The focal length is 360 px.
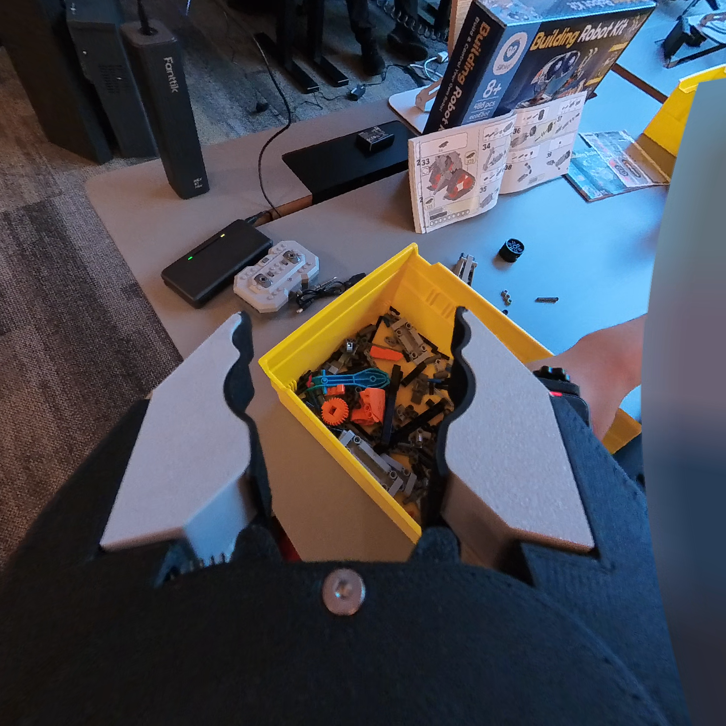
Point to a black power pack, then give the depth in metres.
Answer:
(214, 267), 0.413 metres

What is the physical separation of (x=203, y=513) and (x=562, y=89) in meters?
0.722

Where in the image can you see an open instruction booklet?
[459,175]

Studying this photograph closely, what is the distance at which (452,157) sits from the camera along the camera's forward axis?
486 millimetres

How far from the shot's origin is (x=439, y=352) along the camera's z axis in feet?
1.420

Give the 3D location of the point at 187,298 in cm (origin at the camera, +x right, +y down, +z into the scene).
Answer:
(-19.7, -7.4, 39.3)

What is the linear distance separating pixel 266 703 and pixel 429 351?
1.339ft

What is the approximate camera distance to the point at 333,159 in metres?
0.562

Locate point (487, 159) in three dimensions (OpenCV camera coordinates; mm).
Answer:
(181, -296, 505)

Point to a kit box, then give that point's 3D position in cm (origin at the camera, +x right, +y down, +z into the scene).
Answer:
(528, 55), at (20.7, -38.6, 42.8)

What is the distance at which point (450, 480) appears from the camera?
7.2 cm

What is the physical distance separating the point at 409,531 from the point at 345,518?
0.095 m

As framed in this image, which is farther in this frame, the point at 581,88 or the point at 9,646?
the point at 581,88

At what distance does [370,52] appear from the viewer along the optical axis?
1.913 meters

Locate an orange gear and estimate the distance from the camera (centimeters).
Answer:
(334, 412), 37.4 centimeters

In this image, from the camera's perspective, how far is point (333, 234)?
0.497m

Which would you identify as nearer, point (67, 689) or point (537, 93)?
point (67, 689)

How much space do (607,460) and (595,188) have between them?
771mm

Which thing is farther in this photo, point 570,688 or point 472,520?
point 472,520

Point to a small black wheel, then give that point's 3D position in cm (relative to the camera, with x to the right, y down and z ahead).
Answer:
[511,249], at (22.0, -17.0, 52.4)

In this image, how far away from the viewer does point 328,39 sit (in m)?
2.054

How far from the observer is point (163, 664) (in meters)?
0.046

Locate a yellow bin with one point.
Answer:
(334, 306)
